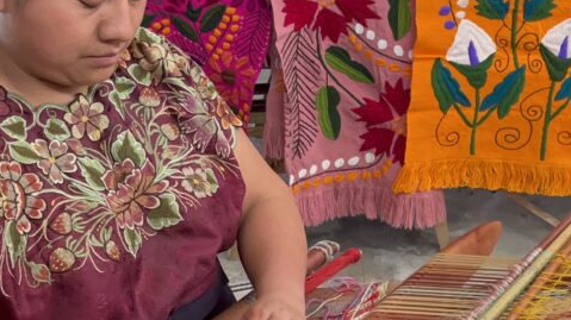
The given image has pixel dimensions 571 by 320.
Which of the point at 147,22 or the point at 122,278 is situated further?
the point at 147,22

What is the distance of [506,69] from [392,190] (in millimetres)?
391

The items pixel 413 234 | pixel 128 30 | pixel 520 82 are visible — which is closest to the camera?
pixel 128 30

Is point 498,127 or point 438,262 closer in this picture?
point 438,262

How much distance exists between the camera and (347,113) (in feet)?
8.64

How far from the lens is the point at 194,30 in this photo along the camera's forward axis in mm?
2626

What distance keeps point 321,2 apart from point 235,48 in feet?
0.74

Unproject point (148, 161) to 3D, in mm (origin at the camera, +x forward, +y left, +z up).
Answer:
(1376, 162, -2)

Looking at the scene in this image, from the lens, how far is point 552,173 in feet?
8.35

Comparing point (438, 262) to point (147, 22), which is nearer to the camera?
point (438, 262)

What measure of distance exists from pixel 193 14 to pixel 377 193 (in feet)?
1.95

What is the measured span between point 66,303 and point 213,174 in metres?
0.25

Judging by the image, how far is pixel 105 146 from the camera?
1.35m

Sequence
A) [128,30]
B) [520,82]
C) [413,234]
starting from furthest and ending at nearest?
[413,234]
[520,82]
[128,30]

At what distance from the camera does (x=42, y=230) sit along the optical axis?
1.27 metres

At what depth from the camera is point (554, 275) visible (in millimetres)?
1338

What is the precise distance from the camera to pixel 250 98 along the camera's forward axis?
2.66 metres

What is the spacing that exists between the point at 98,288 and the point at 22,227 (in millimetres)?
115

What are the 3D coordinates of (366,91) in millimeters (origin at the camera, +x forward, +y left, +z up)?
(2610, -186, 159)

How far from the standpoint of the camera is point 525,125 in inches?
100.0

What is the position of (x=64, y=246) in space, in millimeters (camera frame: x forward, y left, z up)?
(1283, 242, -96)

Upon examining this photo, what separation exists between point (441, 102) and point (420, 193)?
225mm

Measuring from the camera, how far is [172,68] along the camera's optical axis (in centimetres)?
145
